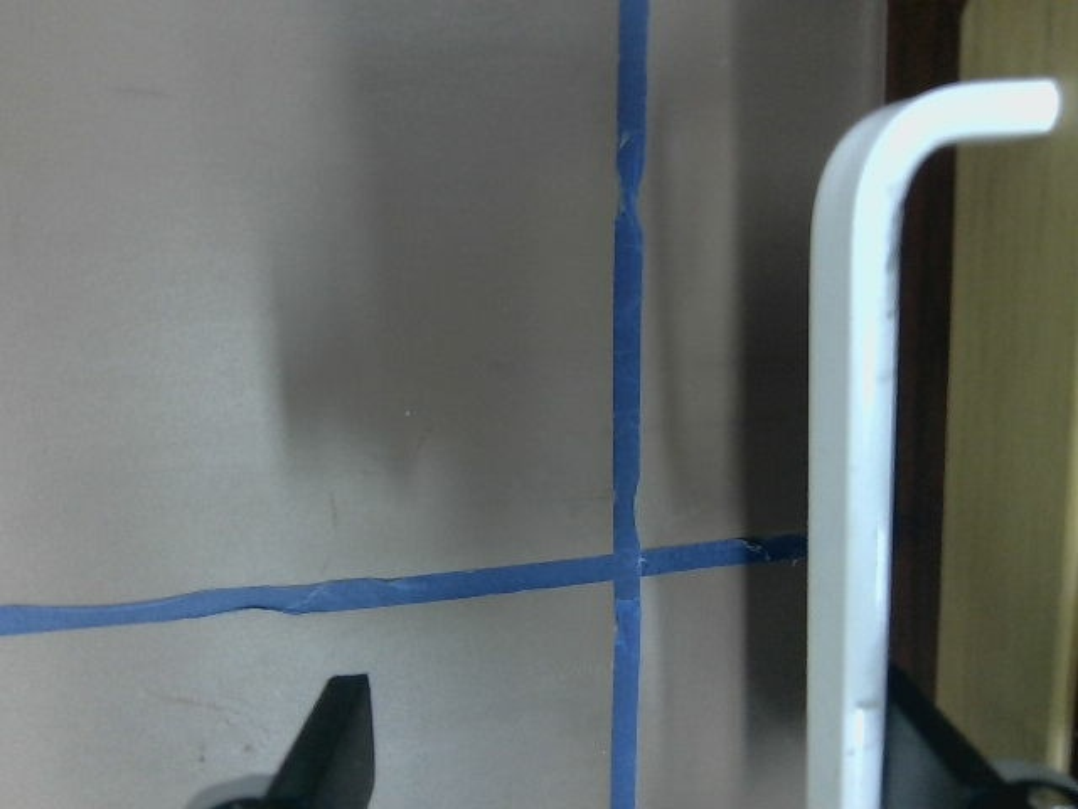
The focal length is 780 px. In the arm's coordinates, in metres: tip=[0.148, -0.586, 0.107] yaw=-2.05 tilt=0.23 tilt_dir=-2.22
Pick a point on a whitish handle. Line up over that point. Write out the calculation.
Whitish handle: pixel (869, 169)
Going straight down, the gripper lands at: (506, 526)
Offset right in the picture: about 0.049 m
Offset up in the picture: about 0.102 m
Picture right, in the arm's axes = (cos(yaw), sin(yaw)) = (cos(-2.05), sin(-2.05)) = (-0.461, -0.887)
Picture up, in the arm's axes = (-sin(yaw), cos(yaw)) = (0.887, -0.461)
Move = offset right * picture right + offset up * picture up = 0.049 * (-0.461, -0.887) + 0.102 * (0.887, -0.461) = (0.068, -0.090) m
New position = tip + move = (0.148, -0.586) + (0.068, -0.090) = (0.216, -0.676) m
Length of the move = sqrt(0.068^2 + (-0.090)^2) = 0.113 m
Lined up to begin with (within 0.02 m)? 0.113 >= 0.02, so no
